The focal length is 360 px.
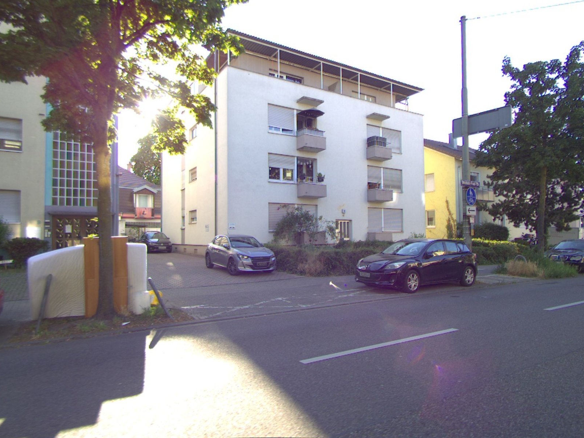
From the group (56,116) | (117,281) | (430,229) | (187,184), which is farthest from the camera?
(430,229)

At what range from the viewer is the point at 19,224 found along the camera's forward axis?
1379 centimetres

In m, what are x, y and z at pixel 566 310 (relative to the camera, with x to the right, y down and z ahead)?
(5.25, 1.68, 7.13)

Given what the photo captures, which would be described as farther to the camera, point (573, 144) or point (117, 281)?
point (573, 144)

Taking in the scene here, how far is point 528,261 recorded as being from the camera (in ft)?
47.9

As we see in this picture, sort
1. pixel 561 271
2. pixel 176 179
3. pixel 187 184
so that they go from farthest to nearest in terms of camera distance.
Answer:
1. pixel 176 179
2. pixel 187 184
3. pixel 561 271

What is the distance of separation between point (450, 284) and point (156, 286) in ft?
28.9

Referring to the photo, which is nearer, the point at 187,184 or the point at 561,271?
the point at 561,271

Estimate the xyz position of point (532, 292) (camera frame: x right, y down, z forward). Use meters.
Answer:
(6.20, 1.83, 9.56)

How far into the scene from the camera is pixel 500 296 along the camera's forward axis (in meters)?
9.04

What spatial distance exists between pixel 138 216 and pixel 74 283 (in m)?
32.5

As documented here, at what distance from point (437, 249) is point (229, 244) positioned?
746 centimetres

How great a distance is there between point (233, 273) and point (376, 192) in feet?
47.1

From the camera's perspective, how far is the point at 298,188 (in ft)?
70.7

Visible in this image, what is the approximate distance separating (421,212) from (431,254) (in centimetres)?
1873

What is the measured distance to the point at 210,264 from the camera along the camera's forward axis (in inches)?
611

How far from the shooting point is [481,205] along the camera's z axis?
28037 mm

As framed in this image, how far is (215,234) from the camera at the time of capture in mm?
20646

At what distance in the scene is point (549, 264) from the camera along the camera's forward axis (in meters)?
14.5

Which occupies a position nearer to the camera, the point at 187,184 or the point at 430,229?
the point at 187,184

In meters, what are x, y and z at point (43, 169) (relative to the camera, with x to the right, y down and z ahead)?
(-10.20, -1.94, 14.32)

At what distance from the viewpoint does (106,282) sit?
21.3 ft

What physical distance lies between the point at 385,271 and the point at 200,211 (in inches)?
607
